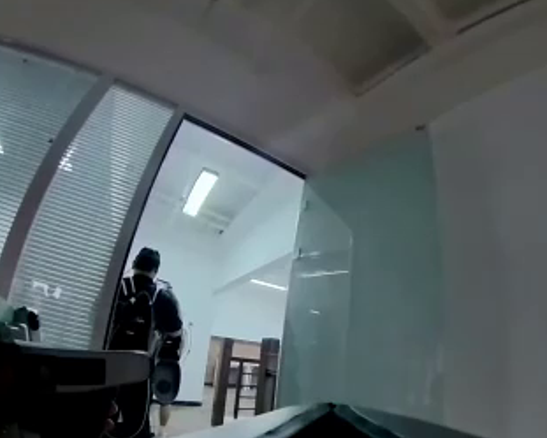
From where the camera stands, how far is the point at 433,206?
102.6 centimetres

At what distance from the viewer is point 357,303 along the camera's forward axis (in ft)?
3.737

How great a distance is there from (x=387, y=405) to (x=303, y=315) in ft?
2.191

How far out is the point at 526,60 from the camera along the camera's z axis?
116.6 cm

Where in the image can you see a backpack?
(143, 329)

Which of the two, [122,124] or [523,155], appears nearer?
[523,155]

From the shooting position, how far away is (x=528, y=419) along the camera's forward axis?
444 millimetres

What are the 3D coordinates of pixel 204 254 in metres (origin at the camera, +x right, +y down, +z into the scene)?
(-1.290, 0.630, 5.029)

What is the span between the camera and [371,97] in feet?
8.017

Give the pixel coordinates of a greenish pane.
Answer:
[366, 296]

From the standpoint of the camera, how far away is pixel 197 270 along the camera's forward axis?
4884 mm

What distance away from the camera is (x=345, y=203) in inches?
58.45

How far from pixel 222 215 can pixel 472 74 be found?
4.376 m

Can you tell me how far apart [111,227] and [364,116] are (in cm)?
223.8

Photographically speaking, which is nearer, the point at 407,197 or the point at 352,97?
the point at 407,197

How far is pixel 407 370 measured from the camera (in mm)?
819

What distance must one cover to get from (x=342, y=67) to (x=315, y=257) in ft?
6.976

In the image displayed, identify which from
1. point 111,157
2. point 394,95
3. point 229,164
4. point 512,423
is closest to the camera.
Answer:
point 512,423

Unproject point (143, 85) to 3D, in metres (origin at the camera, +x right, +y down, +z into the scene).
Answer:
(-0.754, -0.770, 1.487)
